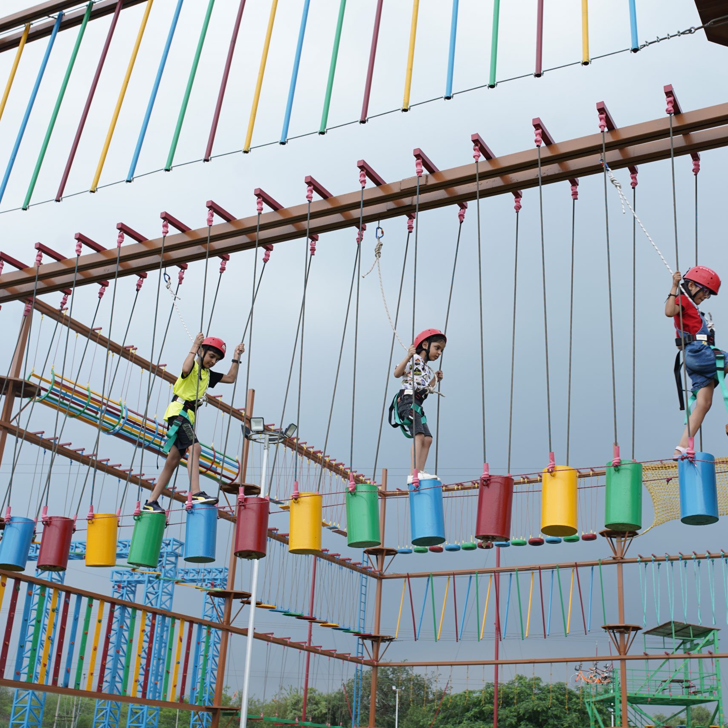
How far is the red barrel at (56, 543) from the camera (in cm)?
623.8
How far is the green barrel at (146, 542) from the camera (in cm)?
601.2
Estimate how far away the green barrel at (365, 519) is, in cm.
523.0
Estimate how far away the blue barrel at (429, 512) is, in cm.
507.8
